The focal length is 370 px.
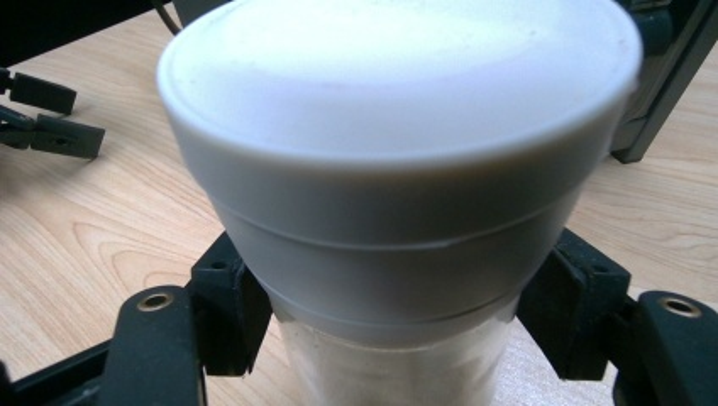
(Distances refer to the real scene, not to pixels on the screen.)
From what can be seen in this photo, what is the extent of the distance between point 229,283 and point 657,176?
227mm

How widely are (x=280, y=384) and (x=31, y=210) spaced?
20.3cm

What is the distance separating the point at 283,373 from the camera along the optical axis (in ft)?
0.466

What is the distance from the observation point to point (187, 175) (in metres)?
0.240

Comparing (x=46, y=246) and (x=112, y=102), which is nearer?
(x=46, y=246)

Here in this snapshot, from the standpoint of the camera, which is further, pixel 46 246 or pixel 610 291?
pixel 46 246

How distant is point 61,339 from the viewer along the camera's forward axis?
0.161 m

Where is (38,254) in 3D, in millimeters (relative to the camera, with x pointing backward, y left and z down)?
(-199, 174, 28)

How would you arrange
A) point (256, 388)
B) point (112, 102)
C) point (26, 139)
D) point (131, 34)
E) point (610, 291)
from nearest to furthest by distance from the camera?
point (610, 291) → point (256, 388) → point (26, 139) → point (112, 102) → point (131, 34)

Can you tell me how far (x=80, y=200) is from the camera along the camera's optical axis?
0.229m

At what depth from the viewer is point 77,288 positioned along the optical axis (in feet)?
0.592

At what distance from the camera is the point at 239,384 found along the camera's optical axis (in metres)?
0.140

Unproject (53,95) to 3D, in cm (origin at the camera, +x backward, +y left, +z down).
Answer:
(-30.0, 25.0, -8.8)

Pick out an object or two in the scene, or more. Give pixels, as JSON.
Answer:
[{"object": "lid", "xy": [398, 127]}]

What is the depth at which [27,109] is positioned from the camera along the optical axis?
1.035 feet

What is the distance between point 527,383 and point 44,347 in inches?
7.84

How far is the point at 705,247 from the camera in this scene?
164mm

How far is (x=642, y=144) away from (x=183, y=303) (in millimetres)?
233
